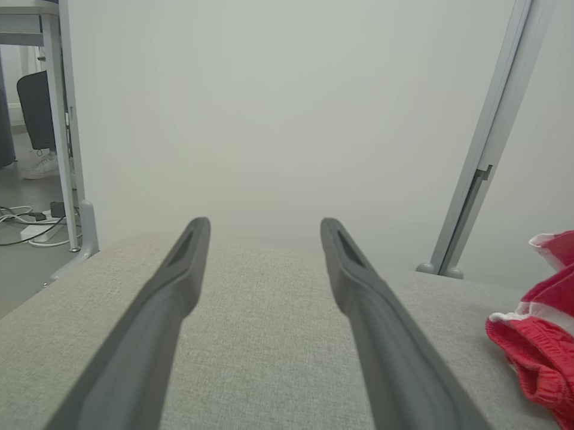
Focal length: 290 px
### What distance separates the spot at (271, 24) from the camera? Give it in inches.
23.9 in

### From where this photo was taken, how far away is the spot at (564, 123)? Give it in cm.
60.1 cm

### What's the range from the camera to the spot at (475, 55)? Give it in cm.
57.9 cm

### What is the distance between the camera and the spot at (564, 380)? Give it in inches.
8.9 in

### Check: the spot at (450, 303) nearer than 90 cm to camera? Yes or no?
Yes

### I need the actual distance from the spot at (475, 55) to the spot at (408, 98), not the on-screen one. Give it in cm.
14.4 cm

